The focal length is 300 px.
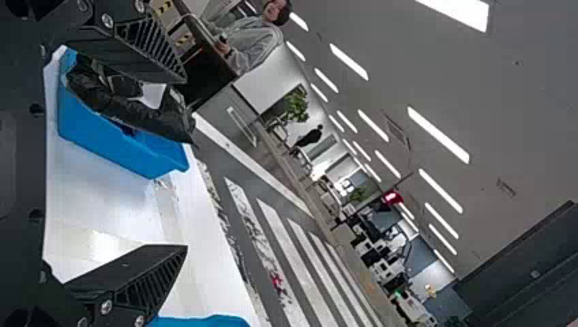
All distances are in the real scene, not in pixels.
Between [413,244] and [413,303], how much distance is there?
5.493 ft

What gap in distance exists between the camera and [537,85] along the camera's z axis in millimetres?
2325

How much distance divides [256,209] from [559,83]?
123.32 inches

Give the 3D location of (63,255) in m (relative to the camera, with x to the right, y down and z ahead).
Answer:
(-0.265, 0.108, 0.338)

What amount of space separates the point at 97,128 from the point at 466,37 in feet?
10.17

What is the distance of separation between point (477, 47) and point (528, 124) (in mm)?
864

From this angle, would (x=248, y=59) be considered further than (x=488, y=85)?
No

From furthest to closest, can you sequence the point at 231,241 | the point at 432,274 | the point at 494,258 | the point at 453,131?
1. the point at 432,274
2. the point at 453,131
3. the point at 231,241
4. the point at 494,258

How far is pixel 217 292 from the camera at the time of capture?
538 mm

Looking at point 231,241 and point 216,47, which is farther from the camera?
point 231,241

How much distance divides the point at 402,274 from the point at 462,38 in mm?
8074

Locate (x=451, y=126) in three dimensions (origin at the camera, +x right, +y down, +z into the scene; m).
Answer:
(2.152, -0.493, 4.008)

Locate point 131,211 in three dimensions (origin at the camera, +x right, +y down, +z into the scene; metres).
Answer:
(-0.267, 0.082, 0.484)

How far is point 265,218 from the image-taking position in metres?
3.76

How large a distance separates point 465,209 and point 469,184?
48.70 inches

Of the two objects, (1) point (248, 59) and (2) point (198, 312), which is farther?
(1) point (248, 59)

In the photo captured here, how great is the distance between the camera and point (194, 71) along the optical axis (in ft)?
6.86

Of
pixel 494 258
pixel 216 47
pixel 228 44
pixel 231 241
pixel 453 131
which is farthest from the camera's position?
pixel 453 131

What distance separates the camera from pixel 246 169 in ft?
15.17

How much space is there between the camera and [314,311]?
307.9 centimetres

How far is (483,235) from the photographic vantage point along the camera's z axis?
19.202ft

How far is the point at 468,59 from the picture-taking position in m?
2.85

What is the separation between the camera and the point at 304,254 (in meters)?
4.25
